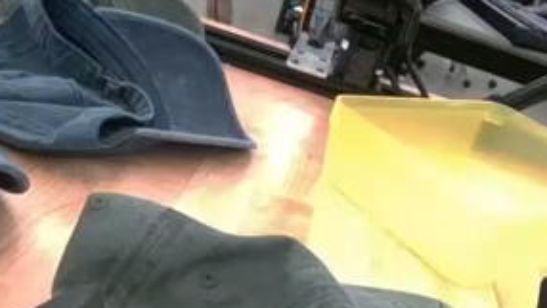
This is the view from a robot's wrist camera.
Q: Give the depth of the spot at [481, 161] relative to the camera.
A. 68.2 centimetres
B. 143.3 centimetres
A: A. 68.2 centimetres
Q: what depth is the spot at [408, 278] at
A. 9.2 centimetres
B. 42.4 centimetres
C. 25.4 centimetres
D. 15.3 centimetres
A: B. 42.4 centimetres
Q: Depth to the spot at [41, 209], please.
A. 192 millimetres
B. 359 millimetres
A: B. 359 millimetres
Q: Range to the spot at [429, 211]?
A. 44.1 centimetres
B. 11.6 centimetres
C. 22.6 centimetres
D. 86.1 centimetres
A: A. 44.1 centimetres
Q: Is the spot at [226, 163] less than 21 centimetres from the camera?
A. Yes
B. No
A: B. No
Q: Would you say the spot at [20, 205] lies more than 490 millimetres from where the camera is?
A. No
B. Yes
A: A. No
